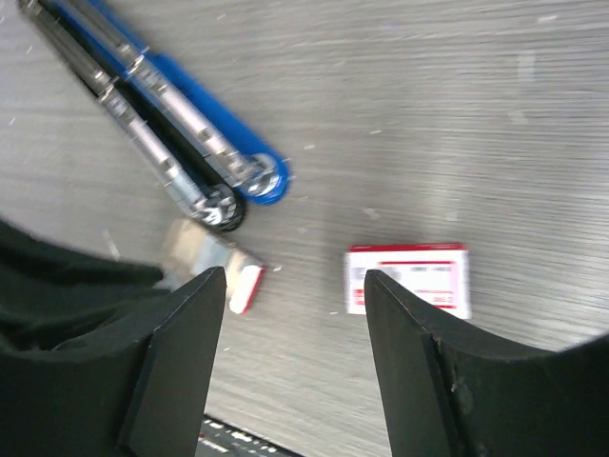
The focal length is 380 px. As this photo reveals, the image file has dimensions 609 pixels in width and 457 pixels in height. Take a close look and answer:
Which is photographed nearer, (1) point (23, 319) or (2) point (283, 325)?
(1) point (23, 319)

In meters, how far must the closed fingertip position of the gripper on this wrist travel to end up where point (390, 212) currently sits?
0.10

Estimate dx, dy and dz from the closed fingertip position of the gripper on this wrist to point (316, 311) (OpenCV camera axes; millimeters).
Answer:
(14, 36, 104)

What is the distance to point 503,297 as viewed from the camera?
0.682 ft

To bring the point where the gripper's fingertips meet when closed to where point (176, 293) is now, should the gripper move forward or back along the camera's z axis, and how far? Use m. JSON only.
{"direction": "back", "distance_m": 0.035}

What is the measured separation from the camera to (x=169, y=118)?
27.3 centimetres

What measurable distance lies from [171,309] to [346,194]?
0.536 ft

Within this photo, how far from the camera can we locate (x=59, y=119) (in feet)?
1.15

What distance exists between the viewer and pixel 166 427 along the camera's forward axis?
87mm

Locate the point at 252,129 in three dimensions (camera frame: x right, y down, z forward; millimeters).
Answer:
(-33, -74, 268)

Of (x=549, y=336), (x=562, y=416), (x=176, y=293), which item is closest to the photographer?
(x=562, y=416)

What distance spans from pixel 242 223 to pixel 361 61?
135mm

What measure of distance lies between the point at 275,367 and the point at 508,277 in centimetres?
16.4

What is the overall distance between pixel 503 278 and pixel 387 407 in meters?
0.13

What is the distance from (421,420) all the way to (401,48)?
0.692ft

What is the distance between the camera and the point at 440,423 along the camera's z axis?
0.07m

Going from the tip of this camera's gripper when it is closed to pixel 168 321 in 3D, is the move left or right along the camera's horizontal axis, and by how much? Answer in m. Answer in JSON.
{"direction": "left", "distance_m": 0.030}

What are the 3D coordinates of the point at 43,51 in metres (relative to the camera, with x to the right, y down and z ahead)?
(-0.246, -0.174, 0.356)

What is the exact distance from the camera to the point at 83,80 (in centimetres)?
30.3

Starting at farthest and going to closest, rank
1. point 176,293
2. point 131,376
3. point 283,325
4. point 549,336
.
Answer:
point 283,325 → point 549,336 → point 176,293 → point 131,376

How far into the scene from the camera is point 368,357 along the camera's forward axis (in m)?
0.24

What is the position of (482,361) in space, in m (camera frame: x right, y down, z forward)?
(0.028, 0.020, 0.057)

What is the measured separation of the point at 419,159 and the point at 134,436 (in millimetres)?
202

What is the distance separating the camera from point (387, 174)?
23.1 centimetres

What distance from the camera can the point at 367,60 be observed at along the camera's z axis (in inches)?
9.16

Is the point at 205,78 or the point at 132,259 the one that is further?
the point at 132,259
